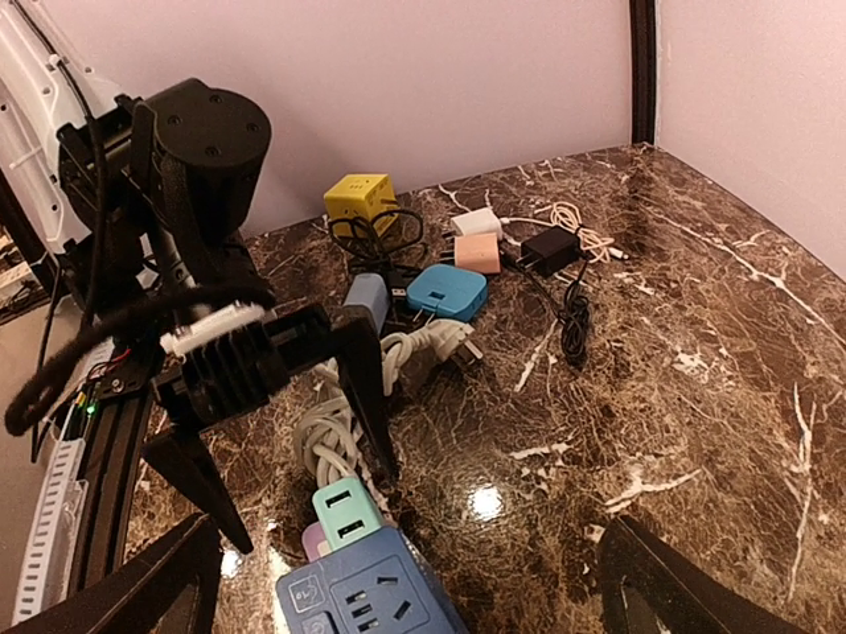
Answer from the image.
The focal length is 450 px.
To have a horizontal scan of the image reach the plug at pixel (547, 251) only after the yellow cube adapter, should it begin at the left or right edge?
Left.
If the wrist camera were aimed at the yellow cube adapter, which way should it pan to aim at the plug, right or left?
Right.
